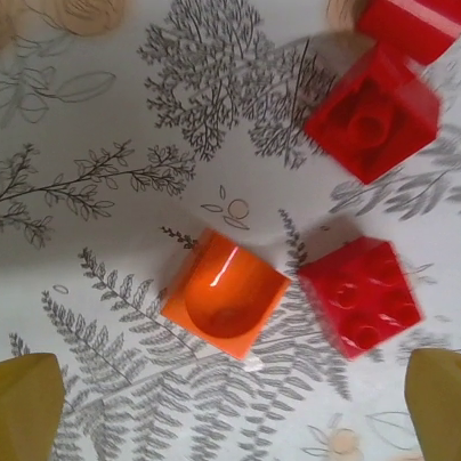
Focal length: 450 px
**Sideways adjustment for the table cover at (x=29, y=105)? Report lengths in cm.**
left 6.9

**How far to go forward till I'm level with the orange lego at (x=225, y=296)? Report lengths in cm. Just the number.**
5.3

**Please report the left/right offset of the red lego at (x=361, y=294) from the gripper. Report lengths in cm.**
right 4.3

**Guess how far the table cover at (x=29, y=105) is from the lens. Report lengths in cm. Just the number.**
15.0

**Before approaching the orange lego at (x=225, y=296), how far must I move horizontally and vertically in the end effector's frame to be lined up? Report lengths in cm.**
left 0.2, then down 2.0

